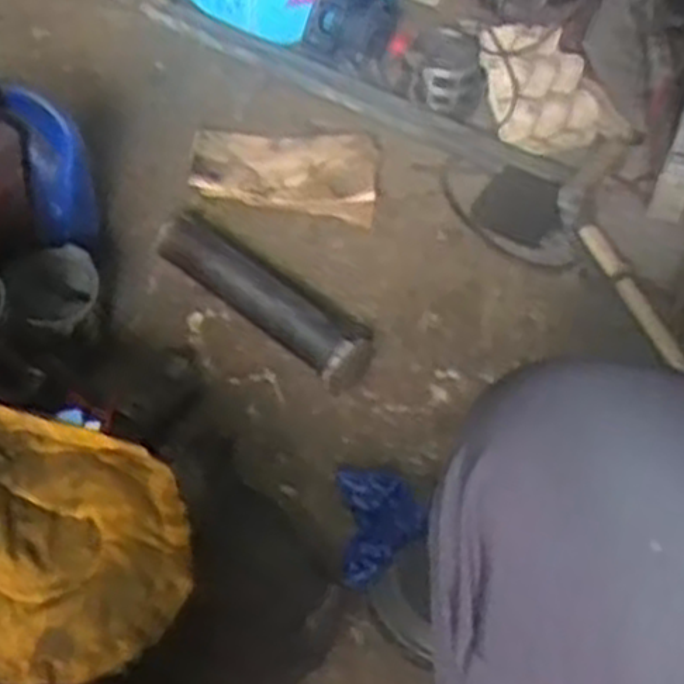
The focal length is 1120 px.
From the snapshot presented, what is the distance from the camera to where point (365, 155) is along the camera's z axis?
118.5 cm

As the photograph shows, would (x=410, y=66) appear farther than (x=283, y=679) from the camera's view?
Yes

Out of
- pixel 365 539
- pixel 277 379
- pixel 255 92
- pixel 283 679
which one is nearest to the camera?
pixel 283 679

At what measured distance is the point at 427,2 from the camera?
1.49 metres

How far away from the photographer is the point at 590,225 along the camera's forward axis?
44.63 inches

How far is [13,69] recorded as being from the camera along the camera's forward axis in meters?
1.27

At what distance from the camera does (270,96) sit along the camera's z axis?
127.9cm

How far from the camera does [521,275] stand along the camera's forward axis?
111.1cm

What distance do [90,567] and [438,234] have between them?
2.037 ft

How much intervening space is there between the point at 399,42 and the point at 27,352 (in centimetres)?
75.1

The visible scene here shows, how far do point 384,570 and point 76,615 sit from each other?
0.28m

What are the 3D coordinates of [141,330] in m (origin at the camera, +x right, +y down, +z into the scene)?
(-0.183, -0.011, 1.011)

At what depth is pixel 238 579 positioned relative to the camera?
0.80 metres

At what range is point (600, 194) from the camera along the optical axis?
1147 mm

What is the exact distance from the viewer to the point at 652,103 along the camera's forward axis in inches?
48.73

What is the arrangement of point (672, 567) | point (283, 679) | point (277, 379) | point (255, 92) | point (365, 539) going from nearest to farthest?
1. point (672, 567)
2. point (283, 679)
3. point (365, 539)
4. point (277, 379)
5. point (255, 92)

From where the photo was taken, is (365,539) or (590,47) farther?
(590,47)

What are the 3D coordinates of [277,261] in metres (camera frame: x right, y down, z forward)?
(-0.063, -0.079, 1.088)

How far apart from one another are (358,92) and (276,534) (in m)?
0.61

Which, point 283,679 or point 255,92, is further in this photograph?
point 255,92

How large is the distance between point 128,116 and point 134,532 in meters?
0.71

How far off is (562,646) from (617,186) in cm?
91.6

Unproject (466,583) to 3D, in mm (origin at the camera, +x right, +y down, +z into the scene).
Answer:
(43, 83, 388)
